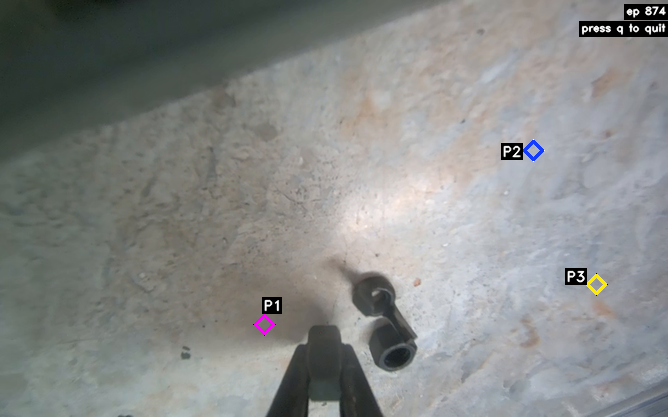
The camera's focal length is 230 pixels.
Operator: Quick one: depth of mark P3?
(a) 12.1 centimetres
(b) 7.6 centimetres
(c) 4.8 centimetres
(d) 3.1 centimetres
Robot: a
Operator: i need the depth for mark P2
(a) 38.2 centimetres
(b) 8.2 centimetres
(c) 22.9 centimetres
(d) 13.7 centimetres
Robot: b
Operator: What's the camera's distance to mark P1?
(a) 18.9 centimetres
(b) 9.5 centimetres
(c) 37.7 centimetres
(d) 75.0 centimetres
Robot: b
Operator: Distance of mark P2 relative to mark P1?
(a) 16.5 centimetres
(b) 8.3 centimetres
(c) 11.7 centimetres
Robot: c
